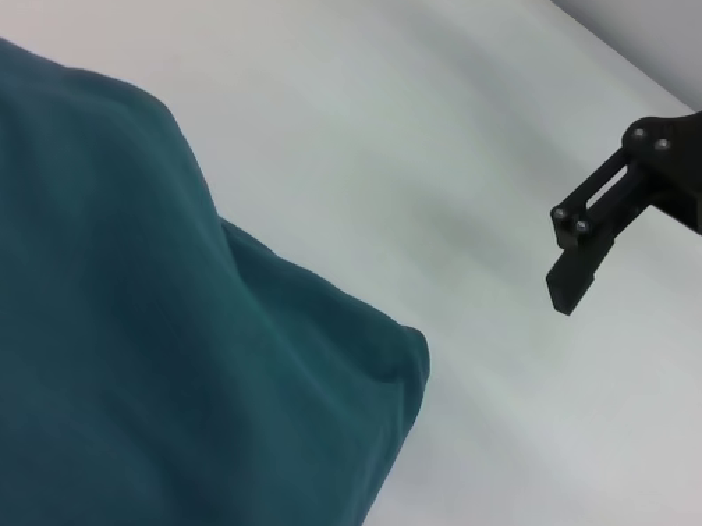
(1) Tell me whether the surface at (573, 102) is closer to the camera than the surface at (613, 298).
A) Yes
B) No
Solution: B) No
(2) Which lies at the greater depth: the surface at (123, 384) or the surface at (114, 149)?
A) the surface at (123, 384)
B) the surface at (114, 149)
Solution: B) the surface at (114, 149)
(3) How far into the scene is the surface at (46, 427), counting from the camera?
A) 23.3 centimeters
B) 46.1 centimeters
Solution: A) 23.3 centimeters
(4) What distance is the surface at (461, 181) from the camera at?
A) 29.8 centimeters
B) 49.0 centimeters
Solution: B) 49.0 centimeters
(5) Compute the depth of the surface at (219, 105) in camera coordinates.
A) 78.1 centimeters
B) 13.0 centimeters
C) 42.9 centimeters
D) 23.6 centimeters
Solution: C) 42.9 centimeters
